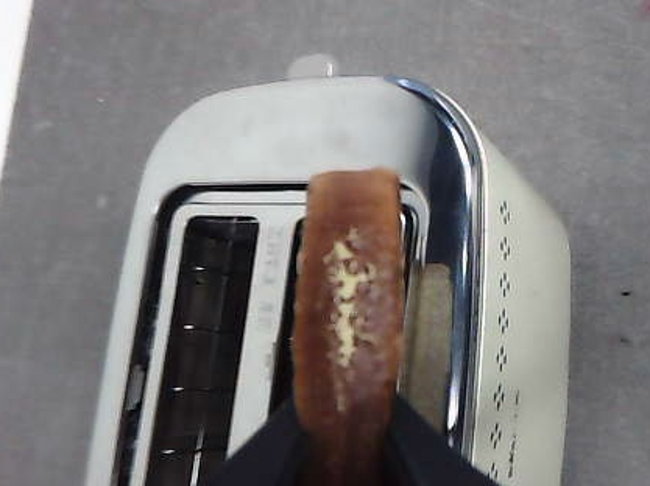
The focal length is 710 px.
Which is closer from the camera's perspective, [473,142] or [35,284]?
[473,142]

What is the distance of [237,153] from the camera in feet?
0.93

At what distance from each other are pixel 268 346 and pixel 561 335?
162 mm

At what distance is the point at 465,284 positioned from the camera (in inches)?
8.95

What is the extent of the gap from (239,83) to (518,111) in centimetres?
21.0

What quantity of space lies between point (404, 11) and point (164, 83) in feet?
0.66

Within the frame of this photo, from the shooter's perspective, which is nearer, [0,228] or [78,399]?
[78,399]

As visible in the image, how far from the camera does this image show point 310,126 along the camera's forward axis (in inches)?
10.46

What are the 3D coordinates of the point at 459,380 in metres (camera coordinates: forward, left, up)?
(0.222, -0.043, -0.044)

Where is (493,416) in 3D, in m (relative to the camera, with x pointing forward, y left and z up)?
(0.242, -0.058, -0.060)

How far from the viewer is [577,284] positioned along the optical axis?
384 mm

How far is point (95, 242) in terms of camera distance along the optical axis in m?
0.57

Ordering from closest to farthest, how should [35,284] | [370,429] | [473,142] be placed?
[370,429], [473,142], [35,284]

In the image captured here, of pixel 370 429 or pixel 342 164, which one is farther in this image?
pixel 342 164

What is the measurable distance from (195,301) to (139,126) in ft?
0.99

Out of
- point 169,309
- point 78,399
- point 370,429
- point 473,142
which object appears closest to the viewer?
point 370,429

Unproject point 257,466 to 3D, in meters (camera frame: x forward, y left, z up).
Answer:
(0.096, 0.009, -0.030)

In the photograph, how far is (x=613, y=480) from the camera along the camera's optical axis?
0.36 metres

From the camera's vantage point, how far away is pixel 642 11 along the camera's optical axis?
0.39 meters

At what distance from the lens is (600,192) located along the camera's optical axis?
387 mm

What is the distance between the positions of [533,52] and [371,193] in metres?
0.34

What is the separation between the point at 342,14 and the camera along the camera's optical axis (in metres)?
0.49

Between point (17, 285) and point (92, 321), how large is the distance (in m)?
0.09
